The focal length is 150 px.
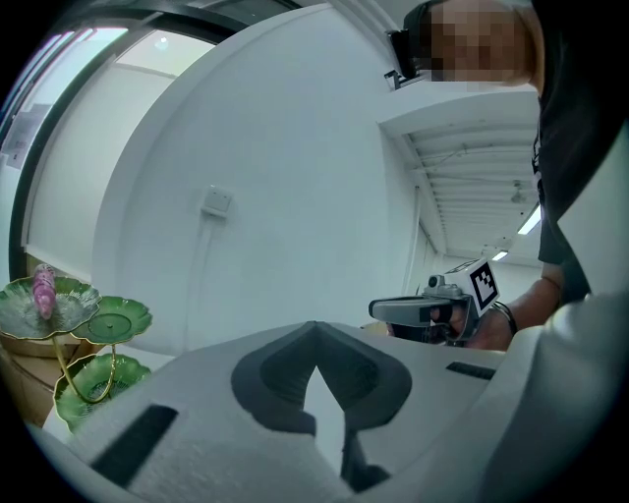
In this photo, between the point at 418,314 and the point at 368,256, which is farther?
the point at 368,256

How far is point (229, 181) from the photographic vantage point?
0.45 meters

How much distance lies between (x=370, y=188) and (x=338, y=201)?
1.188ft

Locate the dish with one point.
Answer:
[105,319]

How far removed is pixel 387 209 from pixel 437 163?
121.2 cm

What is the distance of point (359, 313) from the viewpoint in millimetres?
1026

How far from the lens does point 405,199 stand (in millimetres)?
1458

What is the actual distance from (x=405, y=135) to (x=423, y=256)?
2603 millimetres

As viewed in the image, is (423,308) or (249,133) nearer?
(423,308)

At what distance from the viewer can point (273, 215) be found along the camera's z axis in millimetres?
563

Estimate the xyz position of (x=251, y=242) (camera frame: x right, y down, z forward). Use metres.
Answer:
(-0.233, -0.023, 0.520)

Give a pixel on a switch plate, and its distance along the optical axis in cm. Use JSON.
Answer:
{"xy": [216, 201], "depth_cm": 41.2}

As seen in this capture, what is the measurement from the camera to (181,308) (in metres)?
0.38

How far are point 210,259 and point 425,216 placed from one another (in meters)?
3.10

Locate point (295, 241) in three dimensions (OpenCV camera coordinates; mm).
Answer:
(-84, -32, 636)

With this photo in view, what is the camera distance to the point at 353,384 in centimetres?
6.5

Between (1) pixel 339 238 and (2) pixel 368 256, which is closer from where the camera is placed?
(1) pixel 339 238

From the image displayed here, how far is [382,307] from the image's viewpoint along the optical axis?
171mm

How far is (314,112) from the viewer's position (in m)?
0.62
